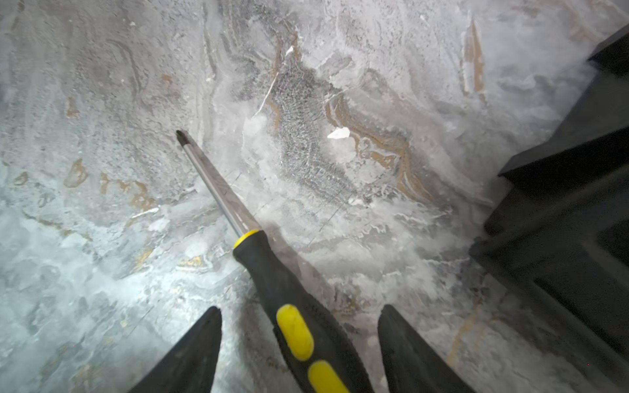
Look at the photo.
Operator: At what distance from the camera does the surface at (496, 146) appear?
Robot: 12.3 cm
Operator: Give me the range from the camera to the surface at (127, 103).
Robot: 13.8 cm
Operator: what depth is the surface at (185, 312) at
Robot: 11.1 cm
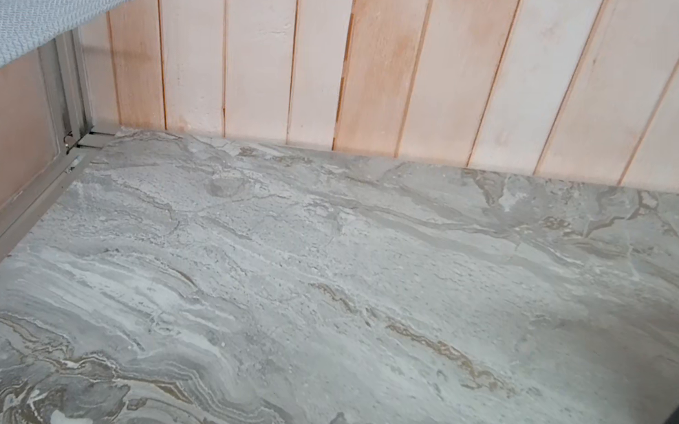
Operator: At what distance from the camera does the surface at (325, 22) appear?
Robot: 43.1 cm
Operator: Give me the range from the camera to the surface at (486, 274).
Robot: 34.4 cm
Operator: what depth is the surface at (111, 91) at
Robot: 46.6 cm
